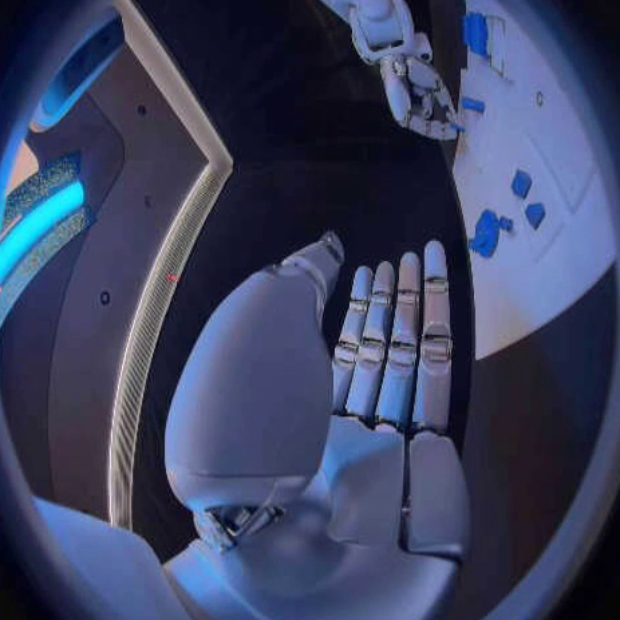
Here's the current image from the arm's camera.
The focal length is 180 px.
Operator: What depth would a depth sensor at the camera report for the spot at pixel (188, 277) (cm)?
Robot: Around 110.2 cm
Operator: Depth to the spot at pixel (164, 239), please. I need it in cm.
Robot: Around 102.8 cm
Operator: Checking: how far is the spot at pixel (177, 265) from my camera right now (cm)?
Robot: Around 111.9 cm
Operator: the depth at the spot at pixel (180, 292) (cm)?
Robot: Around 109.5 cm
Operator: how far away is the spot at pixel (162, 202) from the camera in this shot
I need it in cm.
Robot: Around 98.5 cm
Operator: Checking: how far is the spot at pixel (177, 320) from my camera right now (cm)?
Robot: Around 101.4 cm
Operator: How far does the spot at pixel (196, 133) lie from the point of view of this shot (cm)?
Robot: Around 108.1 cm
